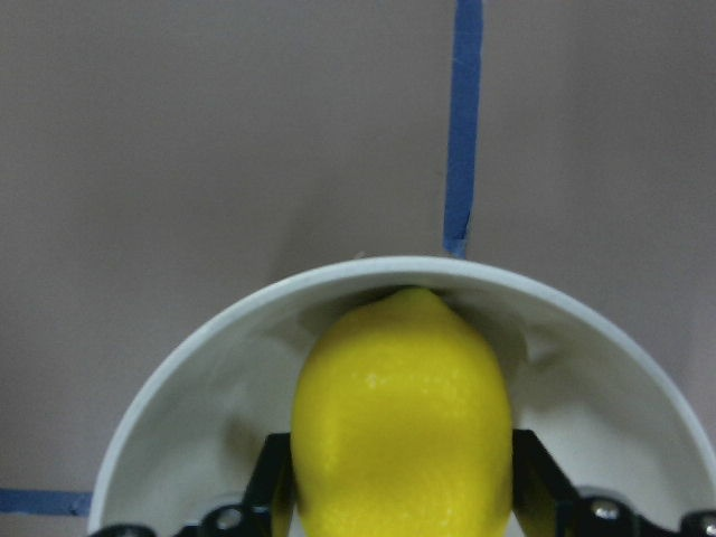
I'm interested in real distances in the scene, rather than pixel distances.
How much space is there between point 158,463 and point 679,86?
0.662ft

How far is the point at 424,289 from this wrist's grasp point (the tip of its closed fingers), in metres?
0.053

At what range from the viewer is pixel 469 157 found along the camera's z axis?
0.183 m

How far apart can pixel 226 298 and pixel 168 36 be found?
9.5 cm

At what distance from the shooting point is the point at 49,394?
0.200 meters

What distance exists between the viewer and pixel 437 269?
0.170 meters

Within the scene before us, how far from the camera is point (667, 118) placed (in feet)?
0.589

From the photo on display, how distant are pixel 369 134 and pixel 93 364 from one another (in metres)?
0.136

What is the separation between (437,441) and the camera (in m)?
0.136

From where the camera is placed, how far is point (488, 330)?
0.593ft

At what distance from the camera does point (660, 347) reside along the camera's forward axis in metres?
0.188

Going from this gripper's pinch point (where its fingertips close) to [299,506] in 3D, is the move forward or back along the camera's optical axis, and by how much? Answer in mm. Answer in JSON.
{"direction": "back", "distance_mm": 19}

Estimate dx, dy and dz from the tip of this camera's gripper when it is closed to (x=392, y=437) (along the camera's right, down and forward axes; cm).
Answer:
(-0.4, -1.4, -2.4)

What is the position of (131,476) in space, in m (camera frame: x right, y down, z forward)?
(-0.052, 0.047, 0.119)

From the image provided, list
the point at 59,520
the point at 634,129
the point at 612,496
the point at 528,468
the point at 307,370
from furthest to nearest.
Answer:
the point at 59,520 > the point at 634,129 > the point at 307,370 > the point at 528,468 > the point at 612,496

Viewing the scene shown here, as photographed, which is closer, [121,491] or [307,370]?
[121,491]

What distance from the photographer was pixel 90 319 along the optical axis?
0.197m

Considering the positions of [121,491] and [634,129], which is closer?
[121,491]

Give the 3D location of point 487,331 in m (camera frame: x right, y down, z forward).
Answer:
(0.044, 0.021, 0.181)

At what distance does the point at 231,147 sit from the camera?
0.188m

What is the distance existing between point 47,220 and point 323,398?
13.1 centimetres

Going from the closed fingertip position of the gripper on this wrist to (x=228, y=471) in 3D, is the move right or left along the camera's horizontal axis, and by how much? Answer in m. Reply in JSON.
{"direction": "left", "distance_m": 0.055}

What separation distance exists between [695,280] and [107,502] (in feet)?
0.642

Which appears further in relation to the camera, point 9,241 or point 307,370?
point 9,241

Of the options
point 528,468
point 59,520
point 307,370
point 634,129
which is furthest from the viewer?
point 59,520

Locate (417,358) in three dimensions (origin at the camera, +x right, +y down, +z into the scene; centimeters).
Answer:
(1.6, 2.4, 14.0)

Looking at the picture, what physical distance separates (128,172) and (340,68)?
0.087 meters
